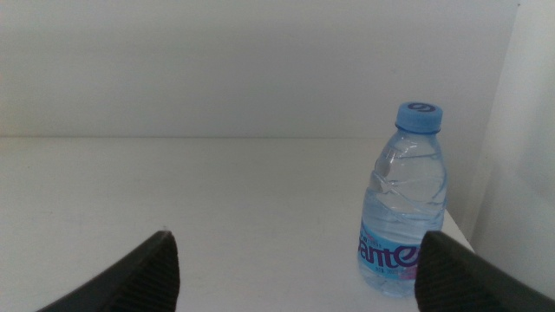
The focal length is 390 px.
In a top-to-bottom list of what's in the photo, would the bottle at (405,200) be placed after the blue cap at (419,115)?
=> Yes.
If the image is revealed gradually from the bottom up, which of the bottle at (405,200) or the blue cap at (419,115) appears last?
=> The blue cap.
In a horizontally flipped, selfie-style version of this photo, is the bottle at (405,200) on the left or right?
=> Left.
